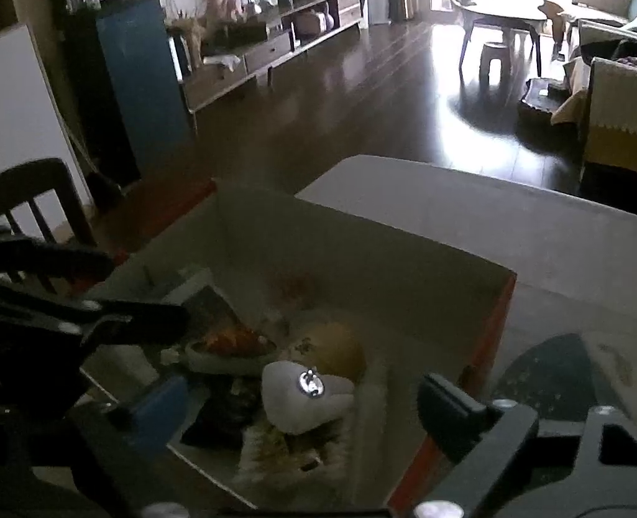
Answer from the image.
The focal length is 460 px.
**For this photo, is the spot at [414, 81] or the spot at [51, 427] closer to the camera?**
The spot at [51, 427] sits closer.

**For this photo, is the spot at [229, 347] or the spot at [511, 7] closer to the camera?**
The spot at [229, 347] sits closer.

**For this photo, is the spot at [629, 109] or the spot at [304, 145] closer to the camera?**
The spot at [629, 109] sits closer.

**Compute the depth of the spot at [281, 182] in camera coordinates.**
Its depth is about 6.9 ft.

